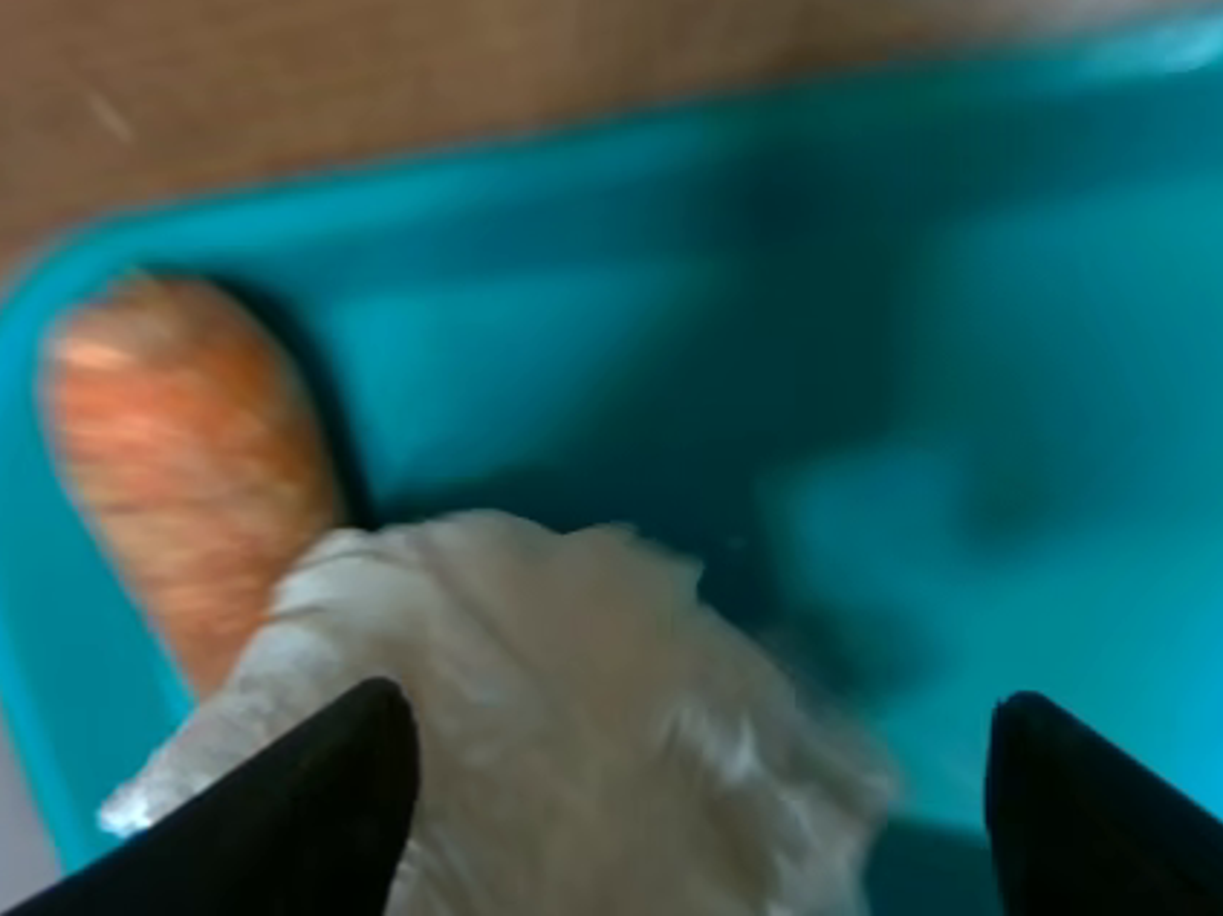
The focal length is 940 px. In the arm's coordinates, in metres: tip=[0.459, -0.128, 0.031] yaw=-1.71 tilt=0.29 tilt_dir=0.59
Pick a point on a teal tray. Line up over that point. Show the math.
Teal tray: at (1085, 348)
Going straight down, the gripper lands at: (701, 713)
Error right in the picture ≈ 0.039 m
Error up in the picture ≈ 0.037 m
Picture right, in the arm's axes = (cos(yaw), sin(yaw)) = (cos(-1.71), sin(-1.71)) = (-0.139, -0.990)
Picture up, in the arm's axes = (-sin(yaw), cos(yaw)) = (0.990, -0.139)
Move = error right · picture right + error up · picture up = 0.039 · (-0.139, -0.990) + 0.037 · (0.990, -0.139) = (0.031, -0.044) m
Target = tip + move = (0.459, -0.128) + (0.031, -0.044) = (0.490, -0.172) m
Distance to move = √(0.031² + (-0.044)²) = 0.054 m
Lined up already (within 0.02 m)? 0.054 ≥ 0.02, so no
